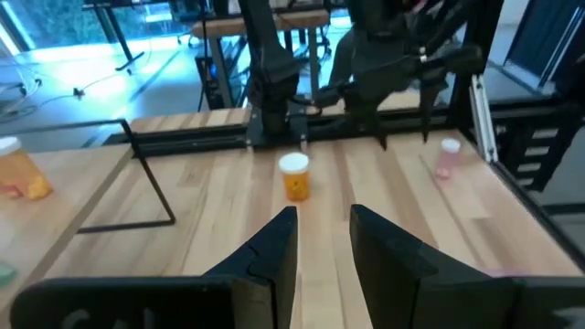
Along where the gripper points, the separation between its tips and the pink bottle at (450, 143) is 35 centimeters.
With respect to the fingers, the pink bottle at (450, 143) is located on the right.
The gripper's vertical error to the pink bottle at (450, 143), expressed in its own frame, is 7 centimeters down.
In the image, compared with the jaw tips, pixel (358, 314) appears lower.
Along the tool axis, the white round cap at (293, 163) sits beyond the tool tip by 32 centimeters.
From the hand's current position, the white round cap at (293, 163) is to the left.
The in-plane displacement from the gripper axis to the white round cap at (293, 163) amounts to 1 centimeter to the left and 9 centimeters down.
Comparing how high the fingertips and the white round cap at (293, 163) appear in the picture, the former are lower.
